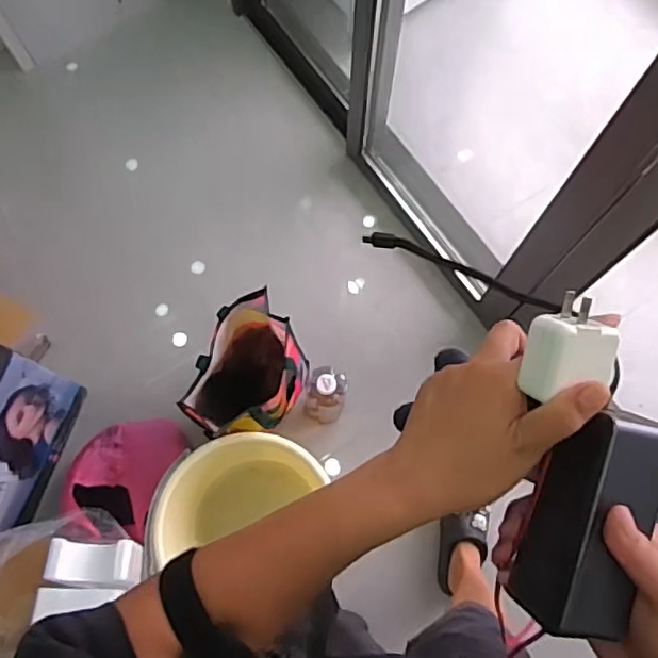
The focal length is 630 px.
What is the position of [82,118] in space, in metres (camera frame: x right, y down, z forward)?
(-0.735, -0.627, 1.882)

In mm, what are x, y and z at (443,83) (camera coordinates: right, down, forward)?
(338, -724, 1861)

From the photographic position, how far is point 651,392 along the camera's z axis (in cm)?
163.1

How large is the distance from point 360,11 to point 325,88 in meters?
0.597

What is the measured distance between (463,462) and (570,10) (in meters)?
2.135

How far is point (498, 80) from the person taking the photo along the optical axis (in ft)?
6.271

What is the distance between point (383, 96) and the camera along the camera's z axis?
59.75 inches

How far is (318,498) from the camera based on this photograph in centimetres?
37.9

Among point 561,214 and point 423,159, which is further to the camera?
point 423,159

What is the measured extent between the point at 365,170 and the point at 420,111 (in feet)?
0.838

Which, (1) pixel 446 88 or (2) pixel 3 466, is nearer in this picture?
(2) pixel 3 466

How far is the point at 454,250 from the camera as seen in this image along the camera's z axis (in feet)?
5.450

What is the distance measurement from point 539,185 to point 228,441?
1.164 meters

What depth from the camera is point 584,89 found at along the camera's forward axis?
1.943 metres

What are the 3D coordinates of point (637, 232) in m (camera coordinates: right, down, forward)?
(0.450, -0.141, 0.922)

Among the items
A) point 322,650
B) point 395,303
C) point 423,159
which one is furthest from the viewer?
point 423,159

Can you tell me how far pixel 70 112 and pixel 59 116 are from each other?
1.41 inches

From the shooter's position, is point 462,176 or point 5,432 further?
point 462,176

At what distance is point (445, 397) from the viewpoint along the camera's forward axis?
15.67 inches

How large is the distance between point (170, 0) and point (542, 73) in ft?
3.769

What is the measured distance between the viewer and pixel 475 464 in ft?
1.191

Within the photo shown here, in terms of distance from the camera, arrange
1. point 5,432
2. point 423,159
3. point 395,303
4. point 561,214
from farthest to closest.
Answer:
point 423,159, point 395,303, point 5,432, point 561,214

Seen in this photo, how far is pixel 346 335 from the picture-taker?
1.586m
